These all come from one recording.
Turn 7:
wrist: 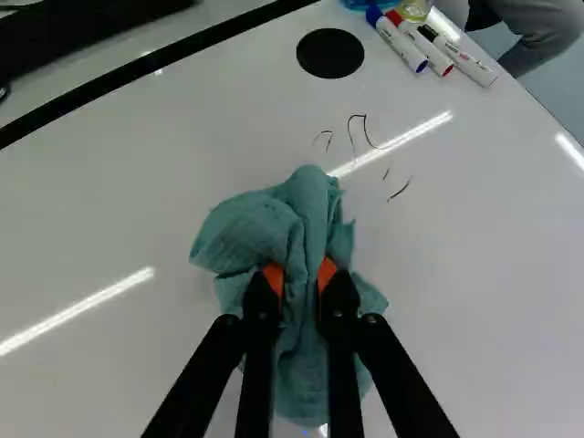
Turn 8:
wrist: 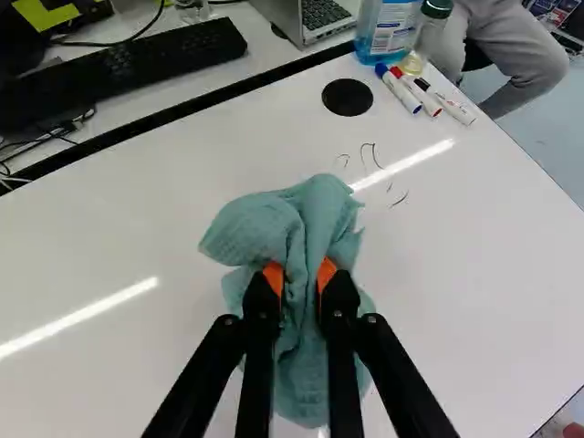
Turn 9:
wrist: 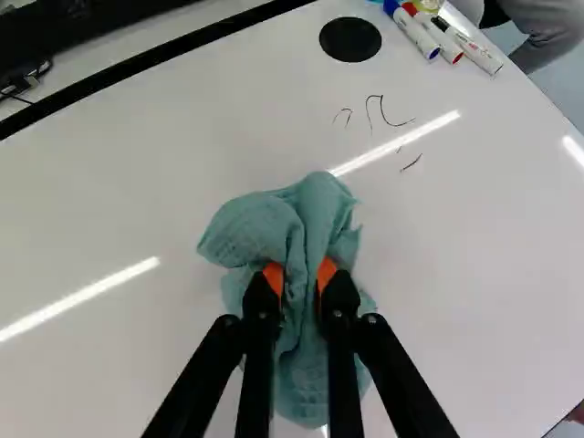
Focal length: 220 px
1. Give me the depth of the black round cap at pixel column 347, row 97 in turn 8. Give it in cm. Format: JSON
{"estimate_cm": 38.3}
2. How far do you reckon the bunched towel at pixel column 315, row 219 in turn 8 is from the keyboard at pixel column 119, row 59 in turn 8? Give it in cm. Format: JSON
{"estimate_cm": 50.1}
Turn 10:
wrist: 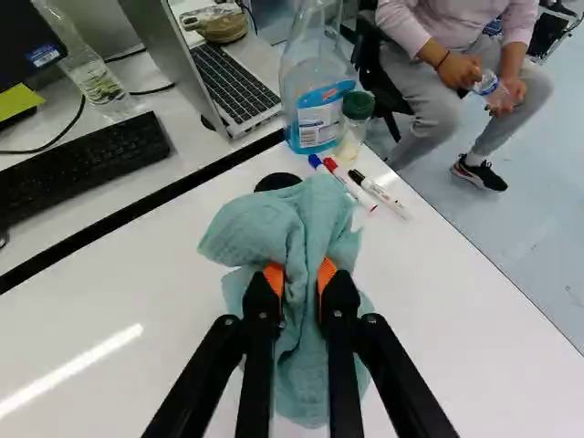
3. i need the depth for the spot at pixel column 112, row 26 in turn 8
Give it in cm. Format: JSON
{"estimate_cm": 45.1}
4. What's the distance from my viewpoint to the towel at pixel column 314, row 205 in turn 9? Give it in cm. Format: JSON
{"estimate_cm": 13.5}
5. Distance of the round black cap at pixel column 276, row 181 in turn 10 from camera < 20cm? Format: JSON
{"estimate": false}
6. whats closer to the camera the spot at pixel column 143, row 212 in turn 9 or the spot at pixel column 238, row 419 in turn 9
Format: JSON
{"estimate": "spot at pixel column 238, row 419 in turn 9"}
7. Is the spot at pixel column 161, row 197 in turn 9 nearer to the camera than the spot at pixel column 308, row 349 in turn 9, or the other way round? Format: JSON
{"estimate": "spot at pixel column 308, row 349 in turn 9"}
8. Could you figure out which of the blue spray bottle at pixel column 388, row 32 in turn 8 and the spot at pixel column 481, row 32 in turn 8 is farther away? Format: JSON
{"estimate": "spot at pixel column 481, row 32 in turn 8"}
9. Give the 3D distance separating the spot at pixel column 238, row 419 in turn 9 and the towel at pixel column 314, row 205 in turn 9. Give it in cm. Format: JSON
{"estimate_cm": 10.6}
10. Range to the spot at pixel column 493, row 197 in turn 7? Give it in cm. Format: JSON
{"estimate_cm": 23.6}
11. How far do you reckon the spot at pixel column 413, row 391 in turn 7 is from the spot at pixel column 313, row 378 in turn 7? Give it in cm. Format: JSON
{"estimate_cm": 5.4}
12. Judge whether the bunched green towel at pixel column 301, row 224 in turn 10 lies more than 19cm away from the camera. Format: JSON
{"estimate": false}
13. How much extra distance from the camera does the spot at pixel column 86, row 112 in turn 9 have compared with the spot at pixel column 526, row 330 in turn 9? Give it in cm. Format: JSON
{"estimate_cm": 7.0}
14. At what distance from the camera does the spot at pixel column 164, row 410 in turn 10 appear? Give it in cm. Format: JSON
{"estimate_cm": 8.4}
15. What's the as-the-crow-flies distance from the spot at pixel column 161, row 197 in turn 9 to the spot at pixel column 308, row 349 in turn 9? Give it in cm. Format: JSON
{"estimate_cm": 23.7}
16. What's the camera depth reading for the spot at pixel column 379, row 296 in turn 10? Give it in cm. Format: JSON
{"estimate_cm": 29.8}
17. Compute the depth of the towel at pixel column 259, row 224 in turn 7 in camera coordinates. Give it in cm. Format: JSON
{"estimate_cm": 12.4}
